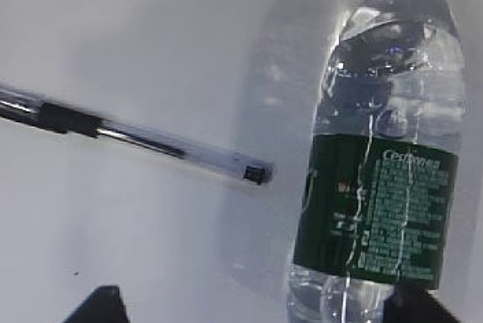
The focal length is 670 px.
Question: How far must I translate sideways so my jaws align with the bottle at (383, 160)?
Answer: 0.053m right or so.

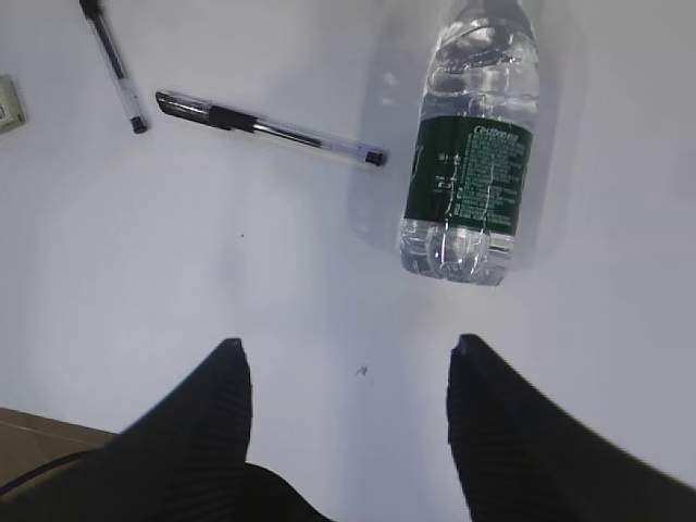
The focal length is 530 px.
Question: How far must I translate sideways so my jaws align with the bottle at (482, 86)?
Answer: 0.072m right or so.

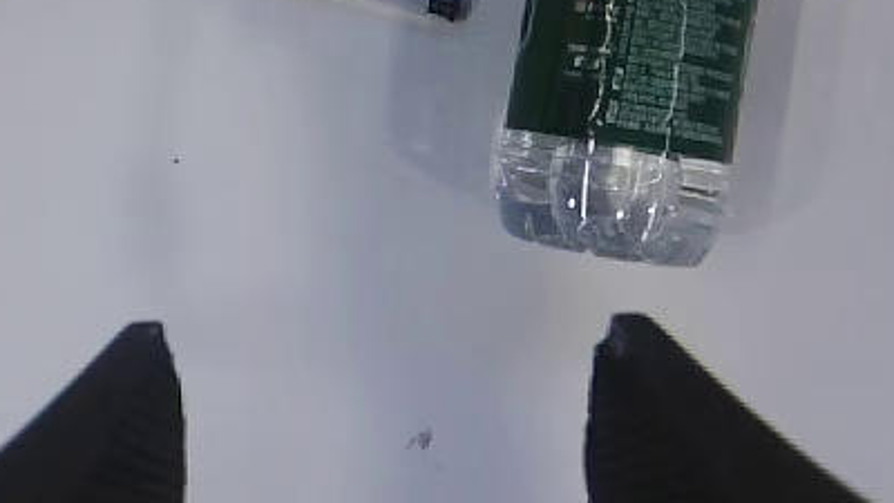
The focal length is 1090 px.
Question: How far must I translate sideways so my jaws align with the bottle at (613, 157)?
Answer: 0.061m right or so.

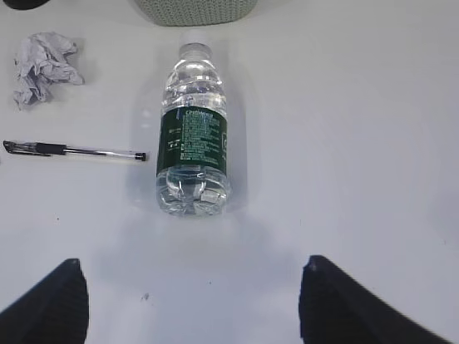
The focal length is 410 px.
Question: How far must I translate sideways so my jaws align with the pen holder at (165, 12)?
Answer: 0.018m left or so.

